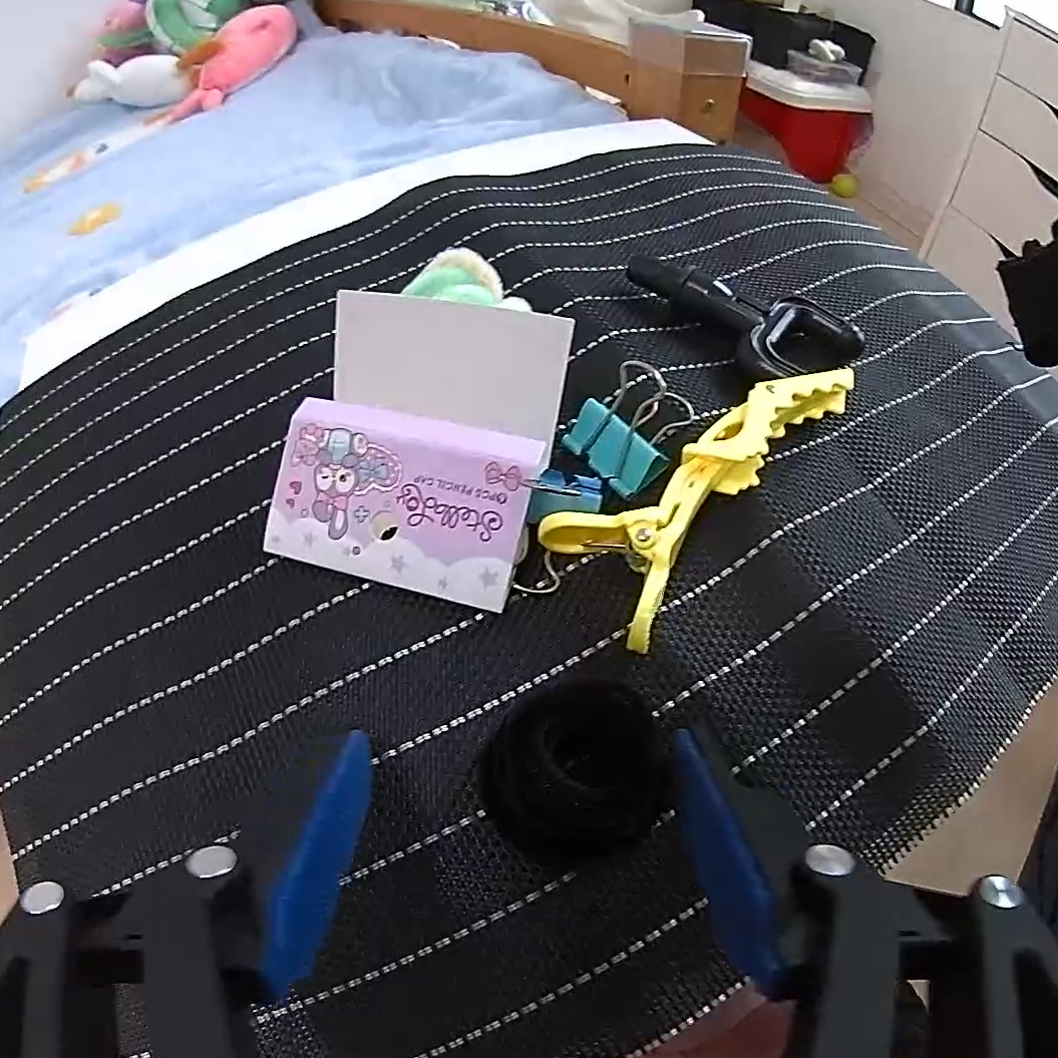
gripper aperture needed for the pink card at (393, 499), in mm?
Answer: 40 mm.
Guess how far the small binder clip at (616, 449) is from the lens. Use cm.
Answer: 15.3 cm.
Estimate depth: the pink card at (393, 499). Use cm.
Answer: 14.0 cm.
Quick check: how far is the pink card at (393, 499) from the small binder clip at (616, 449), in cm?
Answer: 5.7 cm.
